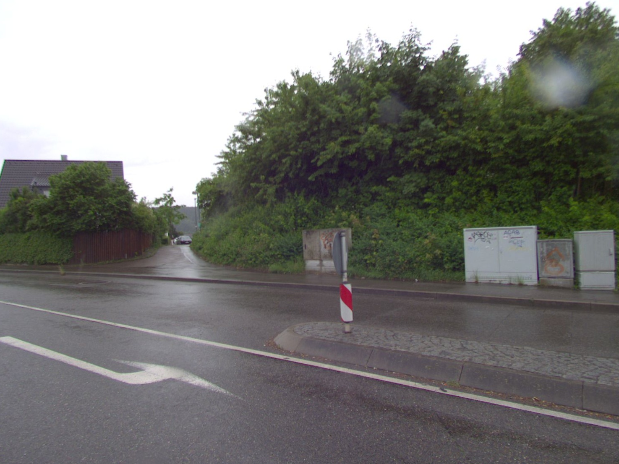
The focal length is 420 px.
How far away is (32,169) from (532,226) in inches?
1617

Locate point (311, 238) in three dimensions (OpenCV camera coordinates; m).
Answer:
(0.06, 0.24, 15.64)

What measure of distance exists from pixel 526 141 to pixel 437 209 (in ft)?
11.4

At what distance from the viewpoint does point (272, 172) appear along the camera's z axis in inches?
796

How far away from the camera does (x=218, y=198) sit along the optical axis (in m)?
31.1

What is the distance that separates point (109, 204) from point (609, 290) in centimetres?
2096

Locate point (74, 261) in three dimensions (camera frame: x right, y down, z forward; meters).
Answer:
(-12.79, 1.57, 21.99)

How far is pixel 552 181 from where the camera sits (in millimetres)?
14687

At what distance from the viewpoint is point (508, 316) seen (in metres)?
11.8

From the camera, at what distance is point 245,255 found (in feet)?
56.6

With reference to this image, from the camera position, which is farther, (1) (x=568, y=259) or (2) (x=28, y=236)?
(2) (x=28, y=236)

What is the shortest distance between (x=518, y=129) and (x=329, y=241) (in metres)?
7.13

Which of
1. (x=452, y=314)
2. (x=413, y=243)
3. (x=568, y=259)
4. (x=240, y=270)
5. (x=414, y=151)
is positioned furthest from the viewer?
(x=240, y=270)

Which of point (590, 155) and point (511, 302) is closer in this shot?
point (511, 302)

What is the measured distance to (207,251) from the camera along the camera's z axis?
21099mm

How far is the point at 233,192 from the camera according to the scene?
26.5 m

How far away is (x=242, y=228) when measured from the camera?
20316mm

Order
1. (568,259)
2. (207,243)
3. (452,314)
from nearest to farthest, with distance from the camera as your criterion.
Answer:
(568,259), (452,314), (207,243)

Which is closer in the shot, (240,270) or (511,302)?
(511,302)

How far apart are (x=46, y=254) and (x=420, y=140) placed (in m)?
20.3

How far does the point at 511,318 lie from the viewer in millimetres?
11750

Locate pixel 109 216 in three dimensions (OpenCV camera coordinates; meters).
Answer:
(-10.55, -0.81, 21.45)

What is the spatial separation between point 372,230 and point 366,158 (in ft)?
11.8
